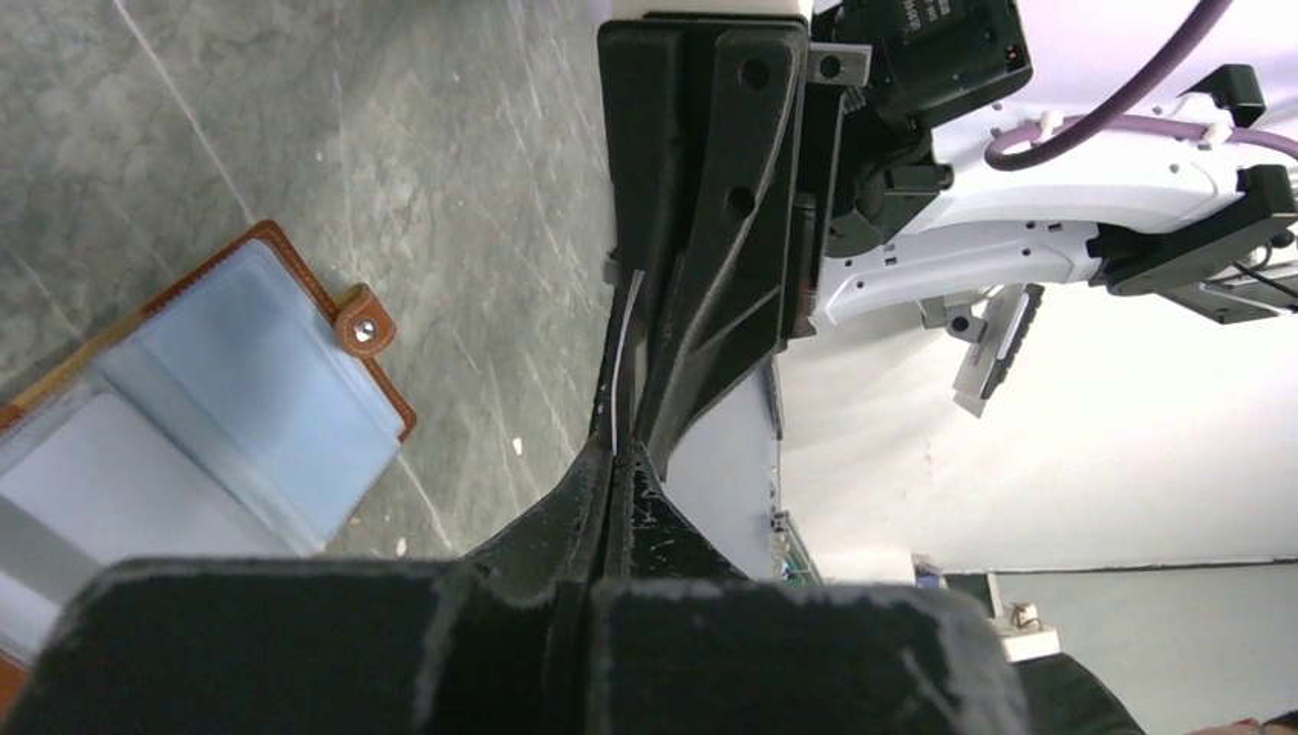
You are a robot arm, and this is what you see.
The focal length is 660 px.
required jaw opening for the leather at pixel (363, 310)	0.9 inches
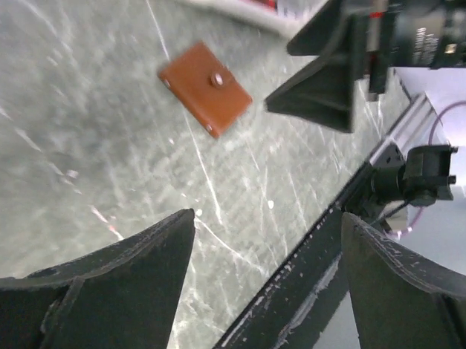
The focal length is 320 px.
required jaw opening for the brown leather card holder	4.1 inches
